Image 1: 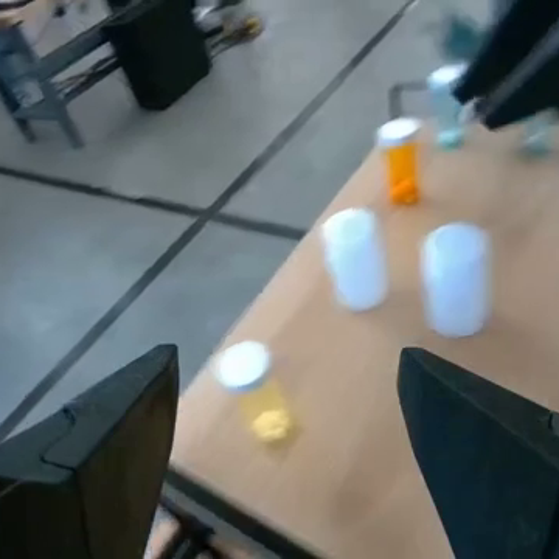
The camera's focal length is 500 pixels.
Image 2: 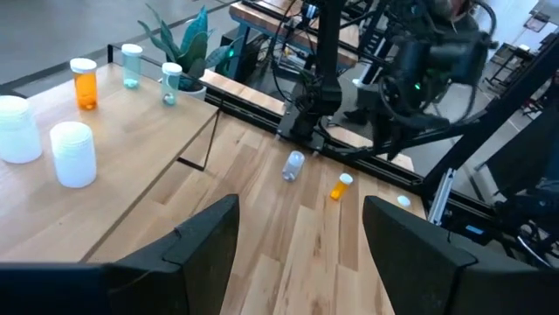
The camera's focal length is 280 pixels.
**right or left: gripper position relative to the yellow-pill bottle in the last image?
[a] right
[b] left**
a

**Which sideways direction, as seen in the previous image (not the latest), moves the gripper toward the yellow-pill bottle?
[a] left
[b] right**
b

